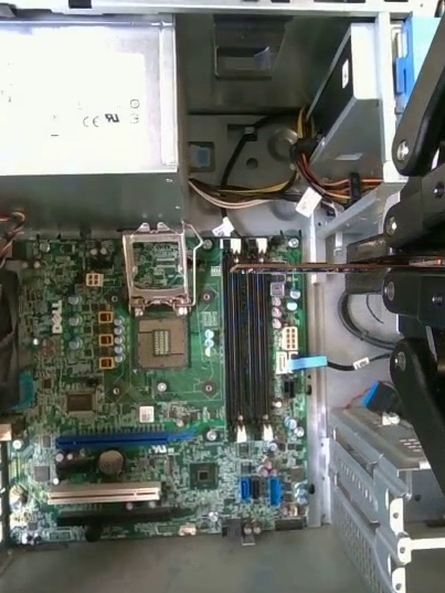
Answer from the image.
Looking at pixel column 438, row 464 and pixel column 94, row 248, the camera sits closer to pixel column 438, row 464.
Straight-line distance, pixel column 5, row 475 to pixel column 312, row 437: 25.3 cm.
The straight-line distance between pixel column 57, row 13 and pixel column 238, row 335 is 24.0 cm.
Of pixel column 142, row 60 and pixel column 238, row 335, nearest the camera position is pixel column 142, row 60.
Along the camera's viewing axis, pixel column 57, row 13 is 21.9 cm out.
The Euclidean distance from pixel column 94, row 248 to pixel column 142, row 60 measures 17.1 cm.
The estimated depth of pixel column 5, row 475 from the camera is 35.4 cm.
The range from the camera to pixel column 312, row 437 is 37.1 cm.
